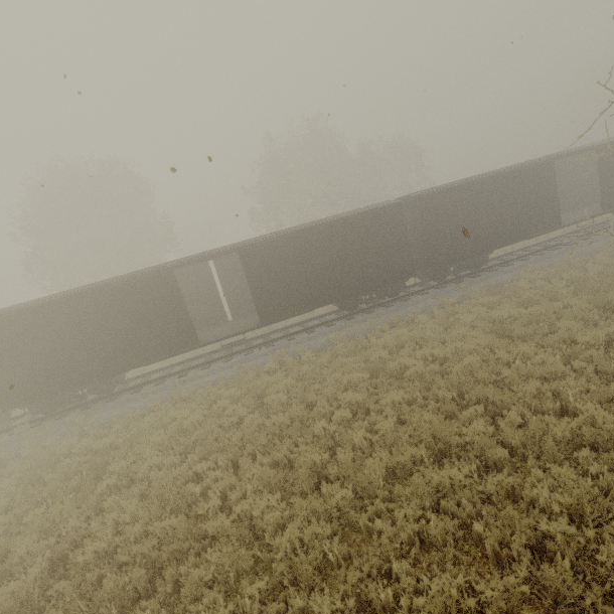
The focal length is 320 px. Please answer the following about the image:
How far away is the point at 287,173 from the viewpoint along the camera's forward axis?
34609mm

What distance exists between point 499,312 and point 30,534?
577 inches

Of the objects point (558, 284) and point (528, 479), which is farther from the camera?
point (558, 284)

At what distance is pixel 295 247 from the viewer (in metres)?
14.3

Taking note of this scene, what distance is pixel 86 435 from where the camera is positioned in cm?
1179

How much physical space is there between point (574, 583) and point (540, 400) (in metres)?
4.04

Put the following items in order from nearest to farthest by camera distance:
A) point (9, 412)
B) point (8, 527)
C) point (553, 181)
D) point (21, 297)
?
point (8, 527)
point (9, 412)
point (553, 181)
point (21, 297)

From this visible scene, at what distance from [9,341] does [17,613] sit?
10.1 m

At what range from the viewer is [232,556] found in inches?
213

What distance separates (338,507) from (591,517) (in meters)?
3.57

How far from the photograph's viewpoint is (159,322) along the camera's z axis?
13461mm

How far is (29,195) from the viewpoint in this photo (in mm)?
28665

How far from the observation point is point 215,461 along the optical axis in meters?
8.39

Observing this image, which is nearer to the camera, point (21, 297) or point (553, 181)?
point (553, 181)

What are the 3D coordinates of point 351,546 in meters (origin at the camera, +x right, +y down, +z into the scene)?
(0.74, 3.97, 5.38)

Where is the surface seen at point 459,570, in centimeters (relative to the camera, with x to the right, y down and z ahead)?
(200, 347, 428)

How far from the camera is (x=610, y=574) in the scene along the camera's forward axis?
3.91 meters

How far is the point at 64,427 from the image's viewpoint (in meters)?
12.3

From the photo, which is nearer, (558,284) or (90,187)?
(558,284)

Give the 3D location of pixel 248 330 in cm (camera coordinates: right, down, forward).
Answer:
(-262, 103, 1423)

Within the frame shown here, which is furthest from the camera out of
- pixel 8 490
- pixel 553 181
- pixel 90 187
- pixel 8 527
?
pixel 90 187

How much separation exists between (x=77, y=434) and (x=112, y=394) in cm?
236
